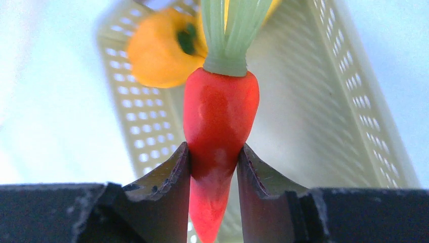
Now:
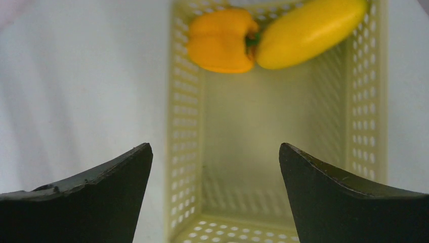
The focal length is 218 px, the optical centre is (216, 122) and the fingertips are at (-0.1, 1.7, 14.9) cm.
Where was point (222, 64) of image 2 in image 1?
[167, 75]
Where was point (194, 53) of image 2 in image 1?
[141, 77]
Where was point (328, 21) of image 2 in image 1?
out of view
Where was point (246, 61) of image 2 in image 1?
[192, 60]
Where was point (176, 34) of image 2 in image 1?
[113, 66]
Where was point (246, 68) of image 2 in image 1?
[196, 67]
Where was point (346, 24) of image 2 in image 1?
out of view
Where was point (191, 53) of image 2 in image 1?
[139, 78]
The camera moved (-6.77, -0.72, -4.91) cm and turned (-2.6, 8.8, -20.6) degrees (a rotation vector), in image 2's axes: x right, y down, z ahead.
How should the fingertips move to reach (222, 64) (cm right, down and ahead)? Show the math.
Same point in image 1: (167, 75)
Lens distortion: small
Corrected for the turn = (167, 75) rotated by (2.6, -8.8, 20.6) degrees = (153, 41)
Disparity in x = 153 - 222 = -69 px
Pixels from centre = 153 - 216 = -63 px
Depth = (focal length * move right - pixels from centre * move ahead) / disparity = (218 * (-6.77) - (-63) * (-4.91)) / (-69) = (-1475.86 - 309.33) / (-69) = -1785.19 / (-69) = 25.9 cm
Right of the camera = (x - centre x) * depth / focal length = (222 - 216) * 25.9 / 218 = 0.7 cm
Down from the camera = (y - centre y) * depth / focal length = (64 - 122) * 25.9 / 218 = -6.9 cm
From the fingertips = (right, down, depth) - fingertips = (0.7, -6.9, 25.9) - (-0.1, 1.7, 14.9) = (0.8, -8.6, 11.0) cm
Is that point where the fingertips would close? no
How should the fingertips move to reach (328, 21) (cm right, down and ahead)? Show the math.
Same point in image 1: out of view, so can't triangulate
Depth by eye ≈ 21.2 cm
Right of the camera ≈ 11.0 cm
Down from the camera ≈ -10.0 cm
From the fingertips = (right, down, depth) - fingertips = (11.0, -10.0, 21.2) - (-0.1, 1.7, 14.9) = (11.1, -11.7, 6.3) cm
Is that point where the fingertips would close? no
